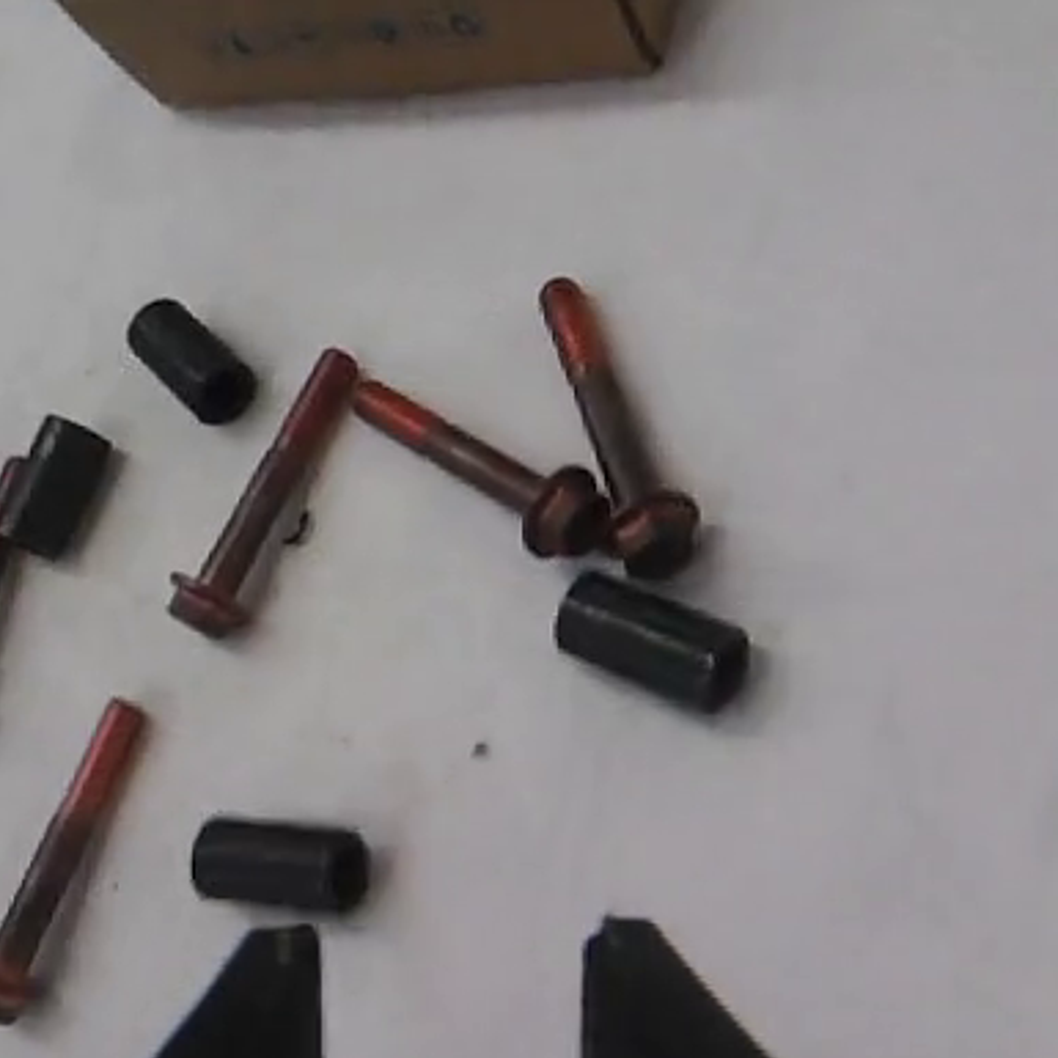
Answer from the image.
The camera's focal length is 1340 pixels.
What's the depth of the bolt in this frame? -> 12.7 in
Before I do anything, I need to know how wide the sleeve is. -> 0.8 in
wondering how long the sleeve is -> 1.6 in
